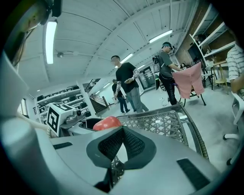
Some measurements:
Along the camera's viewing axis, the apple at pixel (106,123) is 0.13 meters out.
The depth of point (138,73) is 1.14 meters.
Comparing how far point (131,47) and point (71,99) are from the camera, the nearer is point (71,99).
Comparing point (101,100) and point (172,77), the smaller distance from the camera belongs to point (172,77).
